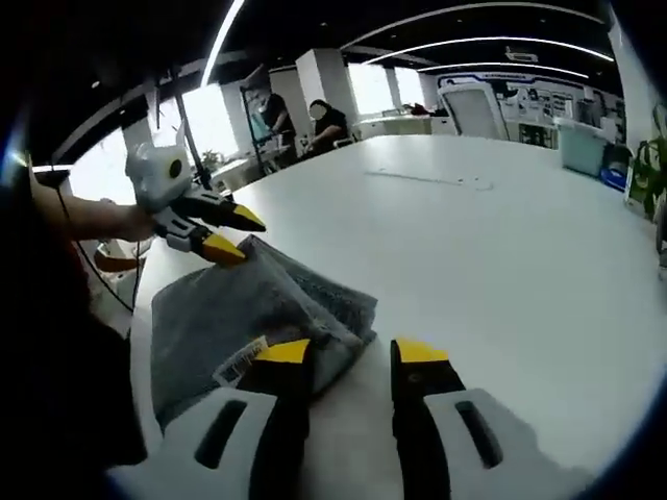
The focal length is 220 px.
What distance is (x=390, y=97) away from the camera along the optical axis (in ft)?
16.19

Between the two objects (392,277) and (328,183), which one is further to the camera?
(328,183)

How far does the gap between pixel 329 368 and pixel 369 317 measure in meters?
0.04

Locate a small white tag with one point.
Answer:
(242, 361)

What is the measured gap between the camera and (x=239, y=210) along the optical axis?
10.11 inches

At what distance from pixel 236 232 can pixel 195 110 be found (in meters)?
4.52

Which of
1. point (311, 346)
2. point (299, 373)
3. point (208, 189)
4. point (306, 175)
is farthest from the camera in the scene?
point (208, 189)

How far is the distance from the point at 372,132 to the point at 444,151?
2917 mm

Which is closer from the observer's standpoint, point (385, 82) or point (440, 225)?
point (440, 225)

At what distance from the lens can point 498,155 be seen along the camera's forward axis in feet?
1.55

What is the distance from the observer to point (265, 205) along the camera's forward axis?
0.47 meters

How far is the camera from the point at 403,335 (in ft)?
0.47

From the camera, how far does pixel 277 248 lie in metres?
0.29

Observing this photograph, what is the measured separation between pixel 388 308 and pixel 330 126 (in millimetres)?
2260

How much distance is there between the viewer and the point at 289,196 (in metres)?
0.48

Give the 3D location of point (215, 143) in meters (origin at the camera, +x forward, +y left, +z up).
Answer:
(3.442, 2.560, 1.939)

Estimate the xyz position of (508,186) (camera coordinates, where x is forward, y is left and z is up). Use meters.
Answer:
(0.304, -0.286, 0.098)

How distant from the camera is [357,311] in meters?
0.14

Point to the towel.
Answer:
[250,307]
